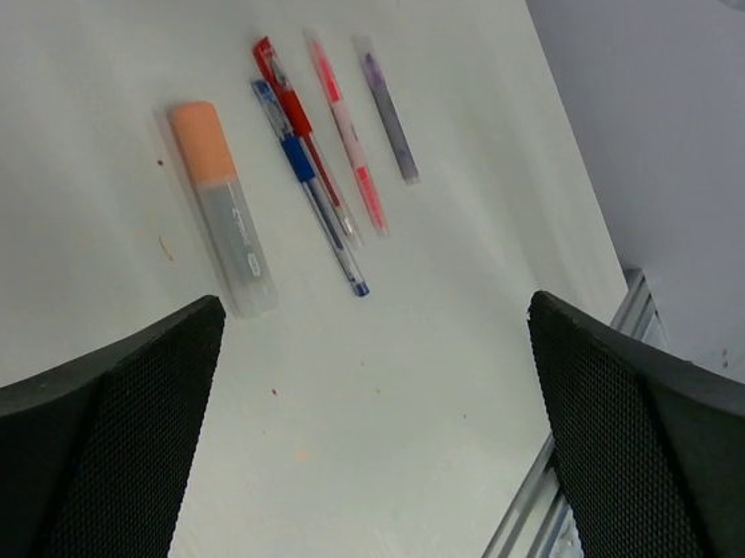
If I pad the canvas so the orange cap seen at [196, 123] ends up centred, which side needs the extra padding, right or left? left
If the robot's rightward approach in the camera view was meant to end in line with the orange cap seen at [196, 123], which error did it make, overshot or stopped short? overshot
